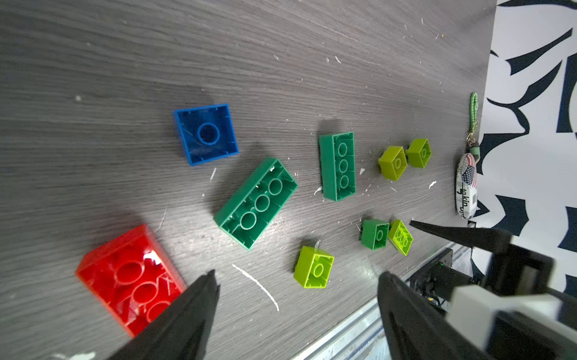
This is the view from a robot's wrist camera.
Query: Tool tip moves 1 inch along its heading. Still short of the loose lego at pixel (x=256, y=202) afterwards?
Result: yes
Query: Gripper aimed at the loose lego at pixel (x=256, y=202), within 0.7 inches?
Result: no
